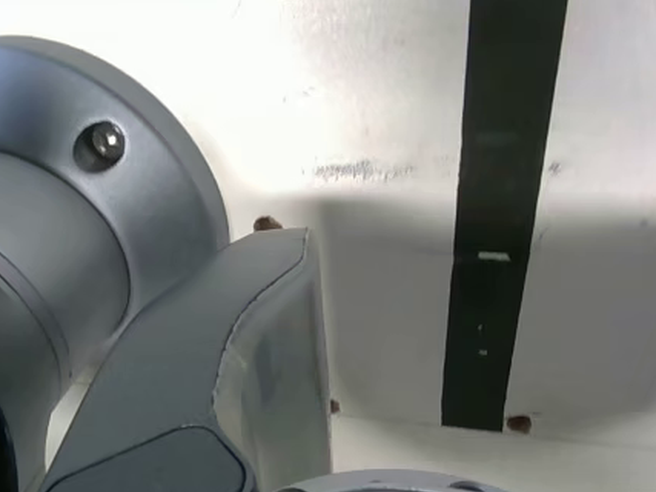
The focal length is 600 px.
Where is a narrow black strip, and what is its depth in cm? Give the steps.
Location: (500, 182)
Opposite edges: (460, 166), (542, 177)
Size in the image = √((542 − 460)² + (177 − 166)²) = 83 px
Actual size ≈ 2.0 cm
Distance from the camera = focal length × actual size / size in the image = 600 × 2.0 / 83 = 14.5 cm
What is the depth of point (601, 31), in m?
0.12
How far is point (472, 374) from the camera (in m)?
0.19
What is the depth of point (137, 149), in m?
0.15
